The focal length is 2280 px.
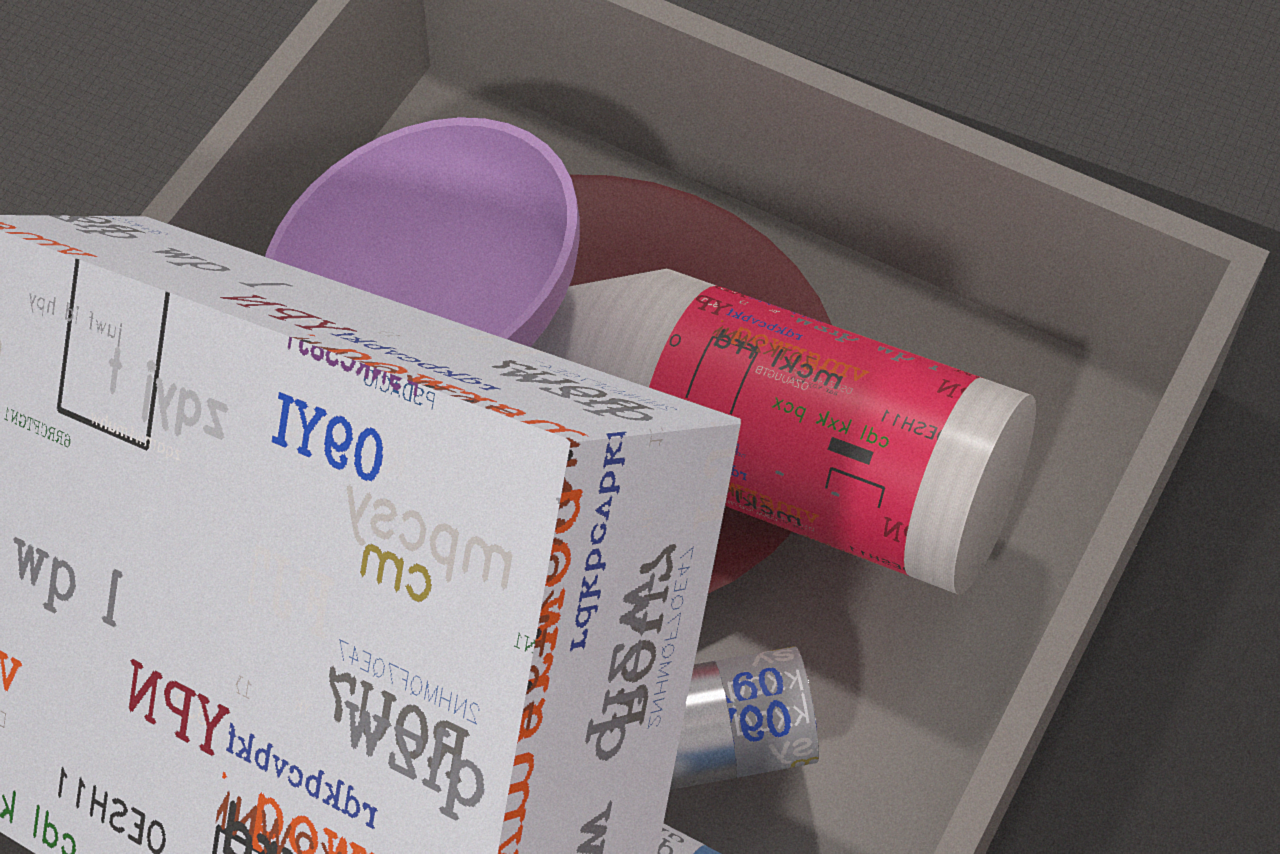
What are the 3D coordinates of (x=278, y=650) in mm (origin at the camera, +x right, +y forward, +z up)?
(-79, 494, -49)

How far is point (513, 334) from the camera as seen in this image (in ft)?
2.072

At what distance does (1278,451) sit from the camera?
2.382ft

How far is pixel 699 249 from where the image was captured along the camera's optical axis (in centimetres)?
74.4

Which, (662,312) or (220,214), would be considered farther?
(220,214)

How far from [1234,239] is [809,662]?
0.586 feet

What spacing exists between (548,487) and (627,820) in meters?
0.090

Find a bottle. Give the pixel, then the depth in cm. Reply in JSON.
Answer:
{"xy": [819, 419], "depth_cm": 63.5}

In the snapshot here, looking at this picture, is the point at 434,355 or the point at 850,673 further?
the point at 850,673

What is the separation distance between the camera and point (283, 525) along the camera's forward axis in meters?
0.491

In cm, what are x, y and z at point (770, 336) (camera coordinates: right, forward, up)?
(3.7, 65.0, 2.6)

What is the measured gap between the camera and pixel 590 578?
18.04 inches

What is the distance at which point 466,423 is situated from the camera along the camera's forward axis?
1.496ft

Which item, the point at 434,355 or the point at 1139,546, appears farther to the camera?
the point at 1139,546

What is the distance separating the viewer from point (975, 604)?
0.693 meters

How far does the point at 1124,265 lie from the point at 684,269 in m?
0.142

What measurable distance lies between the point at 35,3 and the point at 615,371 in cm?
148.7

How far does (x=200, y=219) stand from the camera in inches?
27.33
